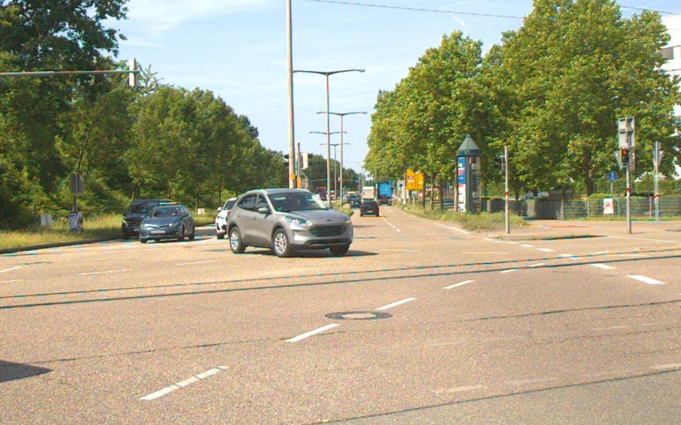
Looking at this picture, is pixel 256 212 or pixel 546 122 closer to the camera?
pixel 256 212

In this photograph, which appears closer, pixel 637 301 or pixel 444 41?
pixel 637 301

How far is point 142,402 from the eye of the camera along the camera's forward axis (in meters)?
7.70

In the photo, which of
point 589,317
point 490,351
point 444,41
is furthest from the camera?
point 444,41

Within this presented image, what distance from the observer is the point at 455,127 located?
70483 mm

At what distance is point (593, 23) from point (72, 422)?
6722 cm

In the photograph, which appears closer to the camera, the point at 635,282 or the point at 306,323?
the point at 306,323

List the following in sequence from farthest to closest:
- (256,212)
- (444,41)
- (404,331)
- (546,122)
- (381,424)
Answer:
(444,41)
(546,122)
(256,212)
(404,331)
(381,424)

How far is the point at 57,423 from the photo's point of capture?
710 cm

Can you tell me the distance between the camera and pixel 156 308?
14054 mm

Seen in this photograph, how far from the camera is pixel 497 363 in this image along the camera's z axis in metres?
9.22

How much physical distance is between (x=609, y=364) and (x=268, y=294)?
7563 millimetres

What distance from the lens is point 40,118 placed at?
1741 inches

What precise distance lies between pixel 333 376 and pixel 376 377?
369mm

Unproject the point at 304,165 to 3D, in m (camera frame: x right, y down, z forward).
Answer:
(-1.35, -1.66, 37.37)

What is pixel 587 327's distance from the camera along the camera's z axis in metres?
11.5

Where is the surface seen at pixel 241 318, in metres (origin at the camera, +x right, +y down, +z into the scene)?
(-1.26, 1.28, 12.74)

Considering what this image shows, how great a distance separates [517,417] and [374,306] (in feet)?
22.0

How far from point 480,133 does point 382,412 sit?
2708 inches

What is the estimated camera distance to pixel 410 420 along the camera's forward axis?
699 centimetres

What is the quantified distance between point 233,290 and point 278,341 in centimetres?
582

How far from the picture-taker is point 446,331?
11280 millimetres

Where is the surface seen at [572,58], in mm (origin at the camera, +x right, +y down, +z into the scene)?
(15813, -10064, 69283)
